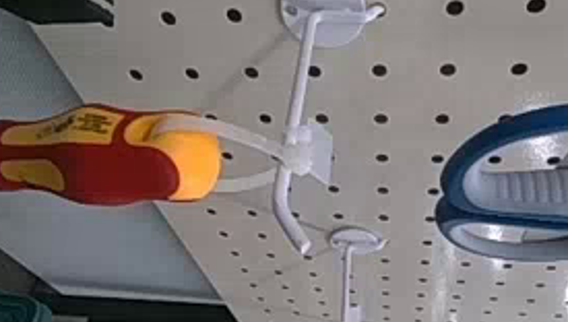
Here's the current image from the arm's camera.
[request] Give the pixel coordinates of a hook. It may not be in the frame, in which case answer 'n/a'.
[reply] (x=298, y=89)
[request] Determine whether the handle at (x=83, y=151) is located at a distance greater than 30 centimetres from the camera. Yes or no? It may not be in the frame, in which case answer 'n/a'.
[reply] No
